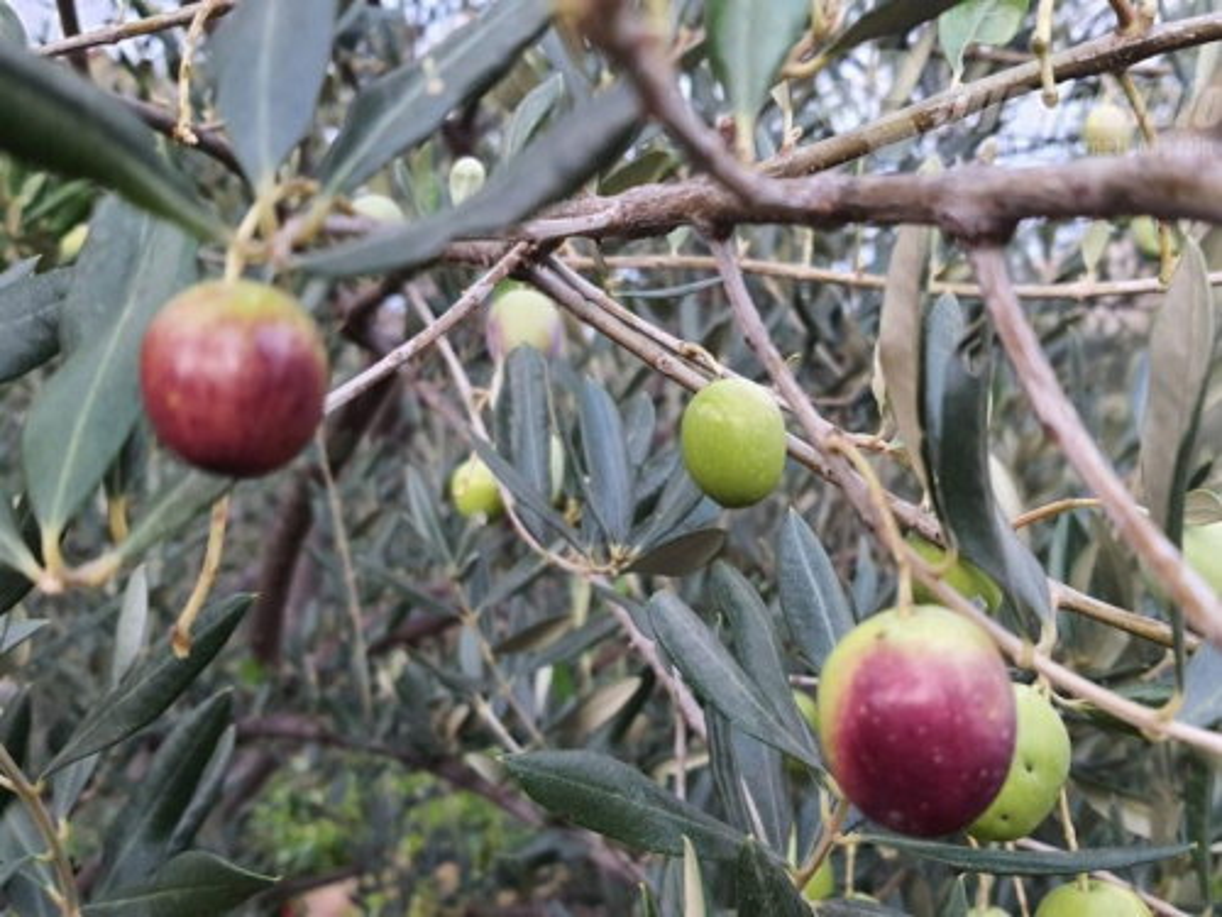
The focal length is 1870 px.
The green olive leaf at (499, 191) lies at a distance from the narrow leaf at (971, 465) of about 7 cm.
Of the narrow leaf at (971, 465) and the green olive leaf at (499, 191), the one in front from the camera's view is the green olive leaf.
